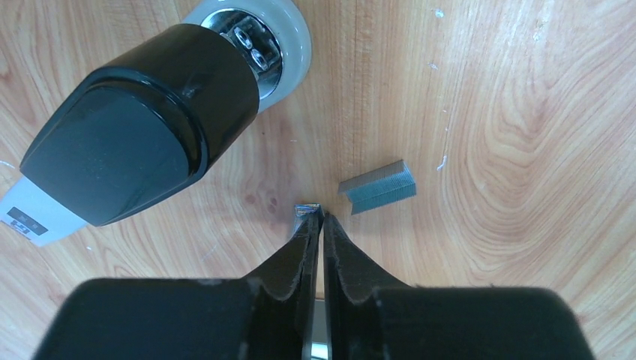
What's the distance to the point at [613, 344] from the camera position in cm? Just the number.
18
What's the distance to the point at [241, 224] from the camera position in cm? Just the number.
16
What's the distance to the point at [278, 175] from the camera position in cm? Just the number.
14
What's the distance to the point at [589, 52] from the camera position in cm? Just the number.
9
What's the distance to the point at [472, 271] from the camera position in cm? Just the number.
16
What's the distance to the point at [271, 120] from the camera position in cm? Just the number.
12
